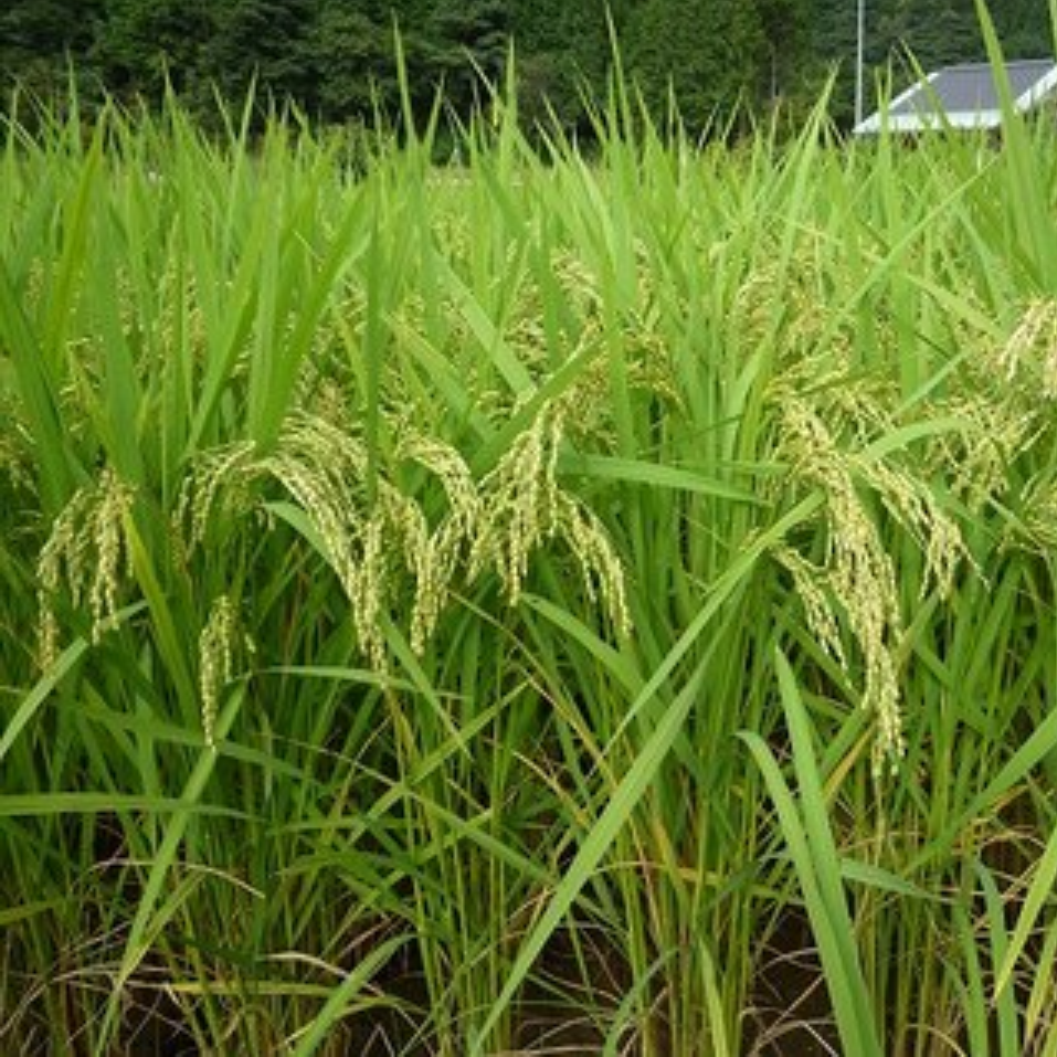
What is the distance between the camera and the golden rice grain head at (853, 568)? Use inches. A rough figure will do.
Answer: The depth is 40 in.
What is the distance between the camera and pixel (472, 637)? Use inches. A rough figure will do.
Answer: The depth is 40 in.
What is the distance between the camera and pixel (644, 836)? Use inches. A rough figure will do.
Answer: The depth is 40 in.
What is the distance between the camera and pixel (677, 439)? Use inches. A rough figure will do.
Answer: The depth is 40 in.
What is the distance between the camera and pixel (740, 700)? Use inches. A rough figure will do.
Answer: The depth is 40 in.
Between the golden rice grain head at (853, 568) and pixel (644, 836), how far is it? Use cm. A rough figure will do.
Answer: It's about 17 cm.
